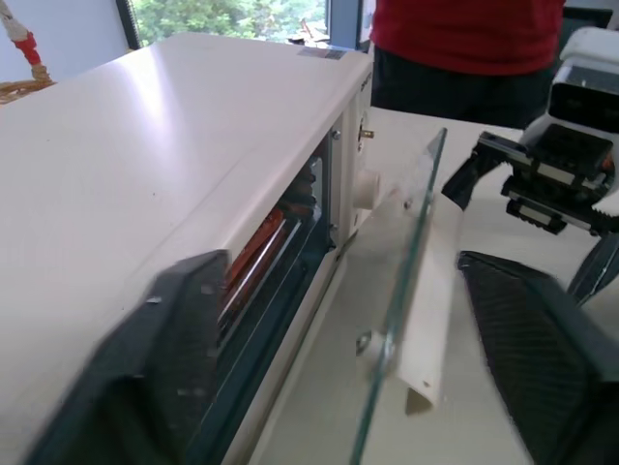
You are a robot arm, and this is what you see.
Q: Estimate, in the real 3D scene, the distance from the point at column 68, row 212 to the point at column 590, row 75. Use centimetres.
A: 24.4 cm
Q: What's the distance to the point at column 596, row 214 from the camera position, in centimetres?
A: 22.4 cm
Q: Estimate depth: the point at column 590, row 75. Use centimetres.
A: 18.1 cm
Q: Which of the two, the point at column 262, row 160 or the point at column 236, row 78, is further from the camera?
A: The point at column 236, row 78
